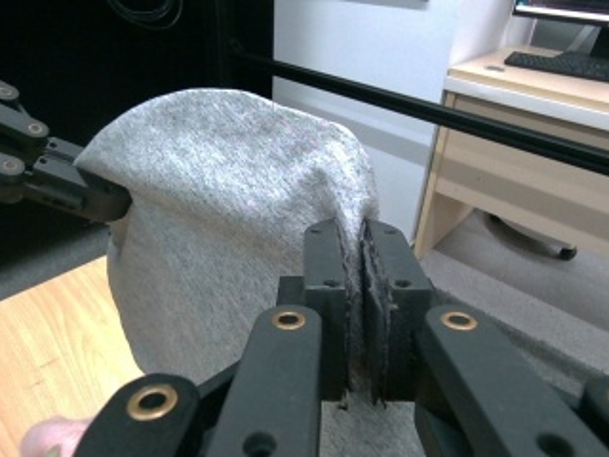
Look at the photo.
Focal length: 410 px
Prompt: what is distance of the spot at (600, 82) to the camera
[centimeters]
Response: 113.6 centimeters.

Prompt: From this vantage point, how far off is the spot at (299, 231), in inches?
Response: 5.1 inches.

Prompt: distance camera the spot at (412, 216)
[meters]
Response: 1.526 meters.

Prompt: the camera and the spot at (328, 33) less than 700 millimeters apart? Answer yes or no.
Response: No.

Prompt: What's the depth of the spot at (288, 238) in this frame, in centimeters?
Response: 13.0 centimeters.

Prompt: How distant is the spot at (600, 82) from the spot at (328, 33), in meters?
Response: 0.838 meters.

